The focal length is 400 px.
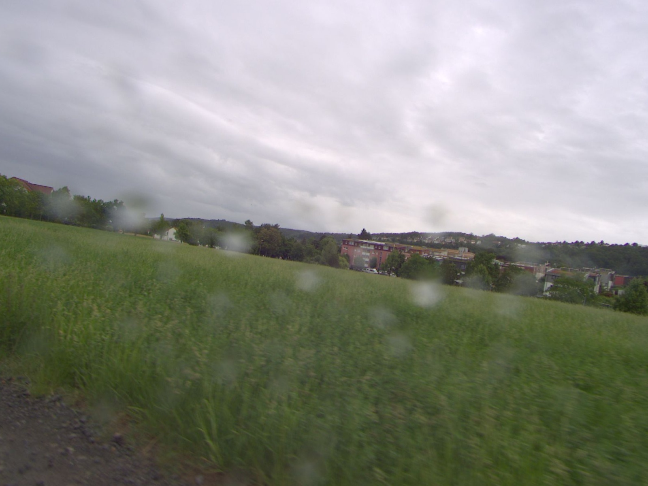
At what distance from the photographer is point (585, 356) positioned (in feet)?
19.7

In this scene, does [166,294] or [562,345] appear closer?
[166,294]

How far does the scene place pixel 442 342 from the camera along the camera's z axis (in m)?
6.05

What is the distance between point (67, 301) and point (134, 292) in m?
1.48

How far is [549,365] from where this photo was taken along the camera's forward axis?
5589 millimetres

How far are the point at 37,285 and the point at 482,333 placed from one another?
7271 millimetres

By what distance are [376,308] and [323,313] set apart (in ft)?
6.97

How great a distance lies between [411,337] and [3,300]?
5.93 meters

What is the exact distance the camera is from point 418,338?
6.48 metres

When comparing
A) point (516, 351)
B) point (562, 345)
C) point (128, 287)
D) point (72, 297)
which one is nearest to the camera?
point (516, 351)

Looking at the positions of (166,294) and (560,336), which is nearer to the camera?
(166,294)

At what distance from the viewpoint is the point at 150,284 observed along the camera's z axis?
722 cm

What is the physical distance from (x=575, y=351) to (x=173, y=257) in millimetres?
11825

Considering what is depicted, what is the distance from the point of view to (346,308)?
8.01 metres

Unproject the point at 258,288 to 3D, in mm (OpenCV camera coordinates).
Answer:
(-1532, 1047, 9440)

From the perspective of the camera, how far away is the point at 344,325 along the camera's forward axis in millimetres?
6761

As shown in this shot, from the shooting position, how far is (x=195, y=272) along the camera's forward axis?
37.6 ft

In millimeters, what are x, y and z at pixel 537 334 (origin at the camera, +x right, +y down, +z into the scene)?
(4157, 1716, 7700)

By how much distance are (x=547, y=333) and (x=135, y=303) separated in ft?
25.5

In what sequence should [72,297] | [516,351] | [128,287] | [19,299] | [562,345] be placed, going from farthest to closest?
[562,345]
[128,287]
[72,297]
[516,351]
[19,299]

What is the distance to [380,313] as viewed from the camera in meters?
8.06

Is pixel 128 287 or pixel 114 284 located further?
pixel 114 284

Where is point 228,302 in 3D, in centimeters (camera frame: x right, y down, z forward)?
(-149, 90, 622)
